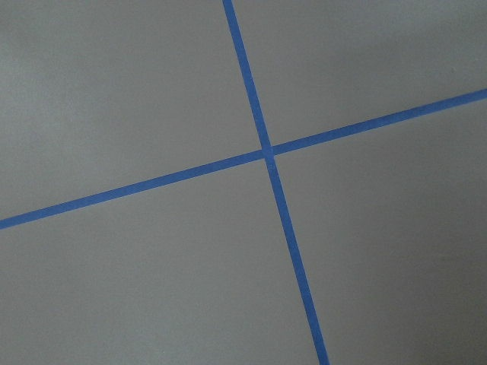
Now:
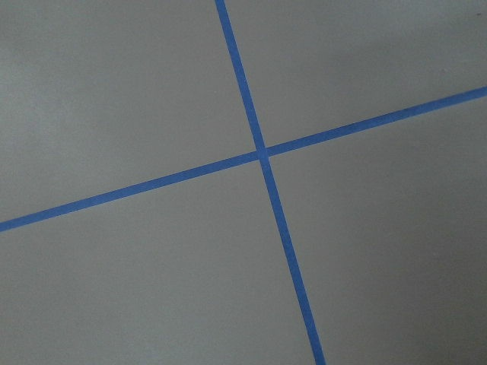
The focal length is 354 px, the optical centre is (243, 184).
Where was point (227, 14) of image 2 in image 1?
[233, 11]
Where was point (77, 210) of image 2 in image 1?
[79, 207]
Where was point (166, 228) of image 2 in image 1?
[169, 227]
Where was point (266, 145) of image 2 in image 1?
[272, 144]
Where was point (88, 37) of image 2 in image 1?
[92, 32]
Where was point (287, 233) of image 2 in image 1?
[292, 233]
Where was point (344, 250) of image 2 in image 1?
[349, 251]
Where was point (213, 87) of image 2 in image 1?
[218, 84]
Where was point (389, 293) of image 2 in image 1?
[394, 294]
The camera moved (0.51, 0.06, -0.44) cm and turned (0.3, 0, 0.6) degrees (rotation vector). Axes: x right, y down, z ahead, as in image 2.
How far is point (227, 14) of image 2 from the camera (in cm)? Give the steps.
Match in image 1: (233, 11)
Lens distortion: small
Without the rotation = (233, 11) rotated by (-0.3, 0, -0.6) degrees = (231, 13)
Disparity in x = 231 - 227 = 4 px, too small to triangulate
Estimated depth: about 38.7 cm
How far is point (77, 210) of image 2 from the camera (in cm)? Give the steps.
Match in image 1: (79, 207)
Lens distortion: small
Without the rotation = (79, 207) rotated by (-0.3, 0, -0.6) degrees = (79, 211)
Disparity in x = 79 - 77 = 2 px, too small to triangulate
Estimated depth: about 38.8 cm
